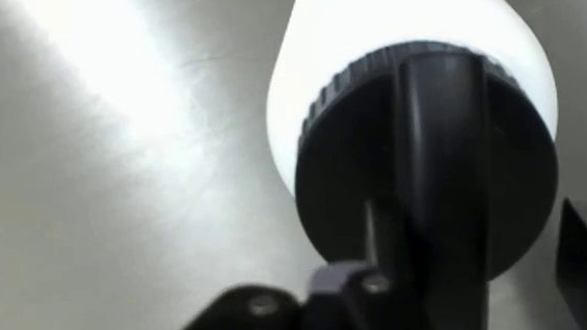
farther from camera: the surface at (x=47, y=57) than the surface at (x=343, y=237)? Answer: yes
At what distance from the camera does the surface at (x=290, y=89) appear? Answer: 8.7 inches
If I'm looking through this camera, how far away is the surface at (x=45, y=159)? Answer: 19.1 inches
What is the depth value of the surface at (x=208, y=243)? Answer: 19.7 inches
